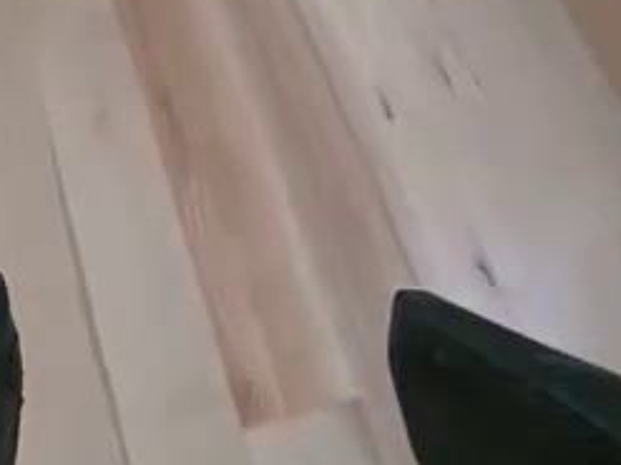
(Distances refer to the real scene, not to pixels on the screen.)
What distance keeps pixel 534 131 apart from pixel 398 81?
0.181 feet

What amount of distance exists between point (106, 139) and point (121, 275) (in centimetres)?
6.2

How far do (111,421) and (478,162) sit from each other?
173 millimetres

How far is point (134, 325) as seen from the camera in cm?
31.7

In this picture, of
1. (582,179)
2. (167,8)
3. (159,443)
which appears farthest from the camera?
(167,8)

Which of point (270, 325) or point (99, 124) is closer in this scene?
point (270, 325)

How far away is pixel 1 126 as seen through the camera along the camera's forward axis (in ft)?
1.141

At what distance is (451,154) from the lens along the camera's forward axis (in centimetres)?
33.5

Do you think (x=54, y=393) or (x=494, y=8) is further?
(x=494, y=8)

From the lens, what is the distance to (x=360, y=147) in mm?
337

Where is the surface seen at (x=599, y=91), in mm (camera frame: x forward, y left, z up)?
(341, -109, 55)

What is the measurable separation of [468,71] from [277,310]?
4.91 inches

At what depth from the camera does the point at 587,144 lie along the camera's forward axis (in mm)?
334

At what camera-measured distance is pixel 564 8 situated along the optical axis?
0.353 m

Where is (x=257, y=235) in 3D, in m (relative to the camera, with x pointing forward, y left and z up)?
(0.328, 0.022, -0.001)

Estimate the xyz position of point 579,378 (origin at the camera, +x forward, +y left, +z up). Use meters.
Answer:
(0.086, -0.025, -0.014)

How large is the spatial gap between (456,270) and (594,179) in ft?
0.203

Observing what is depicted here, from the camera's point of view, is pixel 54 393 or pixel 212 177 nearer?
pixel 54 393

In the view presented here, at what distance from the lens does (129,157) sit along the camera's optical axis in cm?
34.1

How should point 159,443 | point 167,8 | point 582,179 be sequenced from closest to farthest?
point 159,443 → point 582,179 → point 167,8

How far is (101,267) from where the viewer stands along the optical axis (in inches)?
12.82

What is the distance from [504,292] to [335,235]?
64 millimetres

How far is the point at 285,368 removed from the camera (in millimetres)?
311
